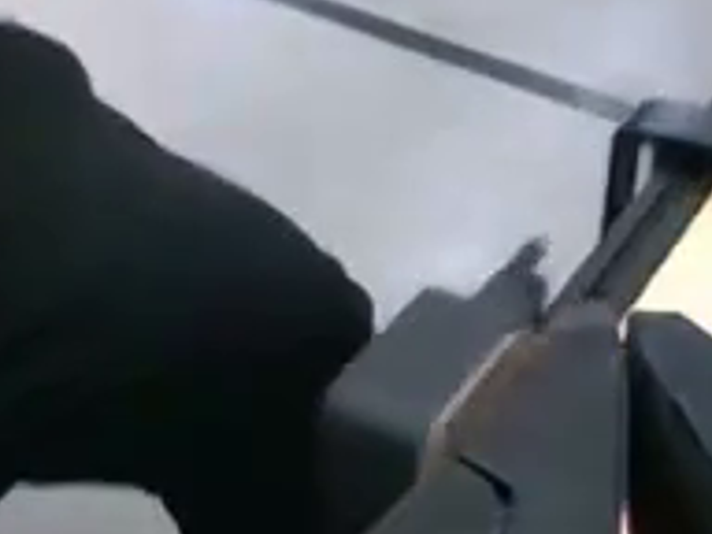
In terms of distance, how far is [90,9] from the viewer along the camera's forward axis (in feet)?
7.181

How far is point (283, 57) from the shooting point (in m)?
2.062

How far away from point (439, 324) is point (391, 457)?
0.033 m

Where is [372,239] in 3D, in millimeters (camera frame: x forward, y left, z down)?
(1685, -27, -40)

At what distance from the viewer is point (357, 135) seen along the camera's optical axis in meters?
1.884

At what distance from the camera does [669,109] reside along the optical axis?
41.9cm

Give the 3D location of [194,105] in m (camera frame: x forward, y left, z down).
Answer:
(1.942, 0.250, -0.257)

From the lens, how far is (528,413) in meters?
0.082

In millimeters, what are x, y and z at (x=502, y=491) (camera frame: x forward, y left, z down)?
(71, -9, 13)

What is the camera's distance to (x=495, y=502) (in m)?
0.070

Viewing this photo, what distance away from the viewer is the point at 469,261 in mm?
1648

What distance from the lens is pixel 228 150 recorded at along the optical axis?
1851 mm

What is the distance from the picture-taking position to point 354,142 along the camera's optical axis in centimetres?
187.4
